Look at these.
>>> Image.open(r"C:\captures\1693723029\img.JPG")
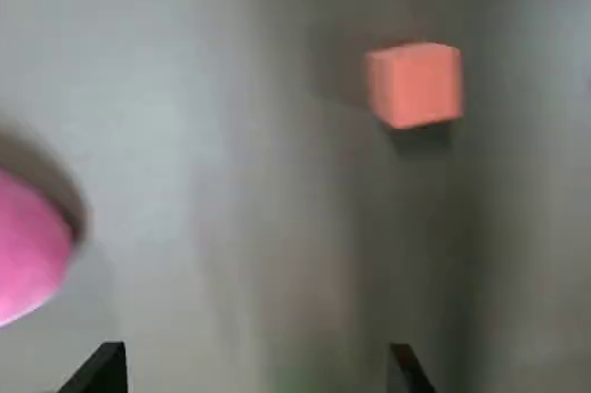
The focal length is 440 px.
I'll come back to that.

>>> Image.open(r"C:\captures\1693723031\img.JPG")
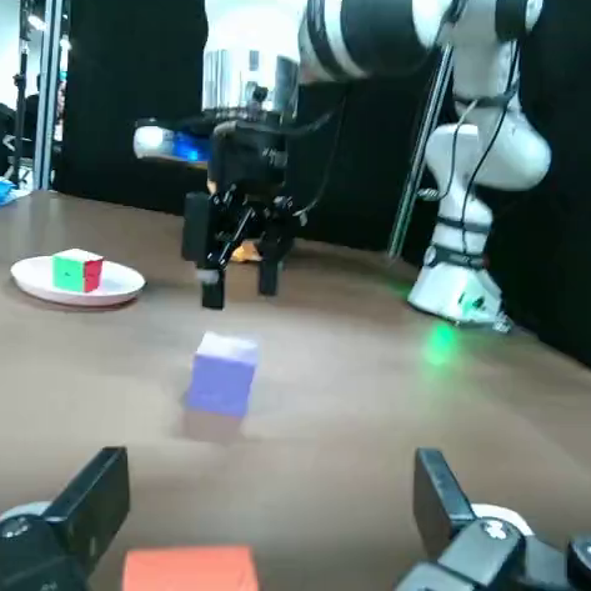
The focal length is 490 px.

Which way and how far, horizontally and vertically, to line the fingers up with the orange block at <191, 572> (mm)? 45 left and 90 down
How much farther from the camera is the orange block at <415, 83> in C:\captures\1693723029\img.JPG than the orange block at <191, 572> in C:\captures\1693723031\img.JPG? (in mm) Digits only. 155
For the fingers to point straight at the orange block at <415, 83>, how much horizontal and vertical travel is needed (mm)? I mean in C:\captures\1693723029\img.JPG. 119 right and 129 up
